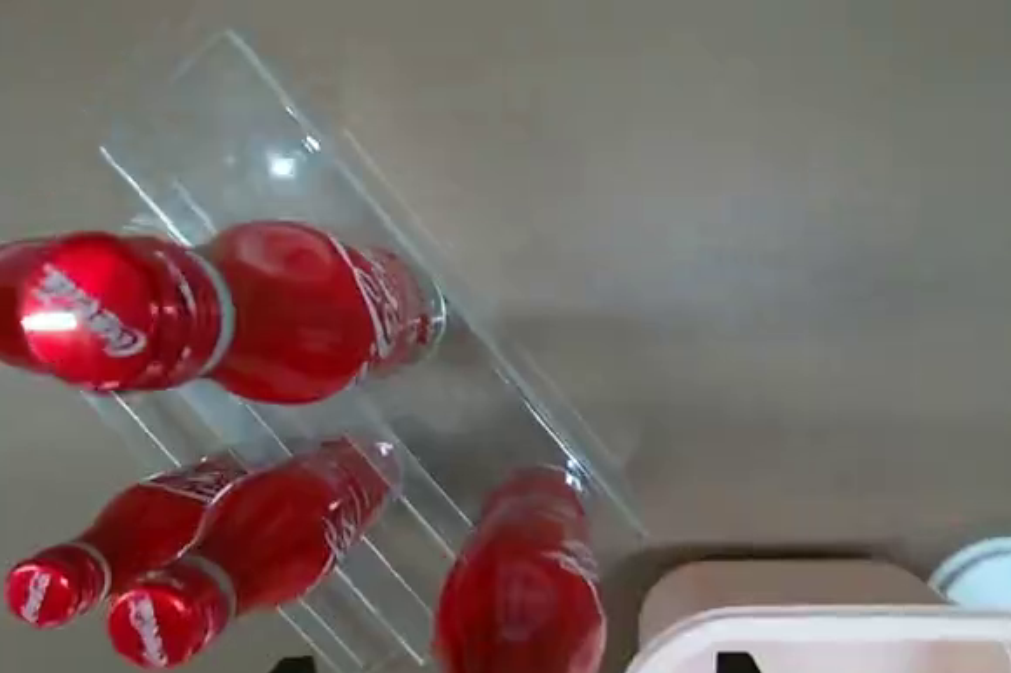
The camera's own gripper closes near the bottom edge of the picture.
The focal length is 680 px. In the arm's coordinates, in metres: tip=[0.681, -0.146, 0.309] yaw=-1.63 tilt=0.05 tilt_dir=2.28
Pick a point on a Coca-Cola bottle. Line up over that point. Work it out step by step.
Coca-Cola bottle: pixel (515, 647)
Going straight down, the gripper lands at: (523, 657)
Gap right in the picture ≈ -0.002 m
Gap up in the picture ≈ 0.001 m
Picture right, in the arm's axes = (cos(yaw), sin(yaw)) = (cos(-1.63), sin(-1.63)) = (-0.059, -0.998)
Picture up, in the arm's axes = (-sin(yaw), cos(yaw)) = (0.998, -0.059)
Move = gap right · picture right + gap up · picture up = -0.002 · (-0.059, -0.998) + 0.001 · (0.998, -0.059) = (0.001, 0.002) m
New position = tip + move = (0.681, -0.146) + (0.001, 0.002) = (0.682, -0.144) m
Distance to move = √(0.001² + 0.002²) = 0.002 m
Lined up to begin with (within 0.02 m)? 0.002 < 0.02, so yes
